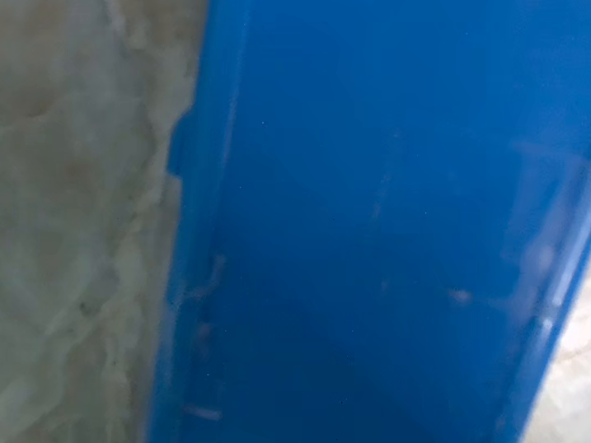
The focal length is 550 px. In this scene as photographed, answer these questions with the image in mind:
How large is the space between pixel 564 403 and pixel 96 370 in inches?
3.08

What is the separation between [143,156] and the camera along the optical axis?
83mm

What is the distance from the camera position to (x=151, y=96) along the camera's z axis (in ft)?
0.263

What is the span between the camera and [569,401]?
0.306ft

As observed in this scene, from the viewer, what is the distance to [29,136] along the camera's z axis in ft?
0.272

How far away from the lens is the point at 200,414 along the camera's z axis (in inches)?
3.30

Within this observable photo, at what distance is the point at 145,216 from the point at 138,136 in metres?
0.012

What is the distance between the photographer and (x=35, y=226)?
8.8 centimetres

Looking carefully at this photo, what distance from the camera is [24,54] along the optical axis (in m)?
0.079

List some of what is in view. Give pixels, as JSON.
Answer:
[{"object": "blue compass case", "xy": [410, 192]}]

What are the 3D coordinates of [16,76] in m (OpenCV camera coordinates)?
(-0.041, -0.020, 0.080)

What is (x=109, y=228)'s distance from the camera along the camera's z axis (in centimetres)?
8.7

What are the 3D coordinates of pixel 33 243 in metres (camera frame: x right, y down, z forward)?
(-0.042, 0.003, 0.089)
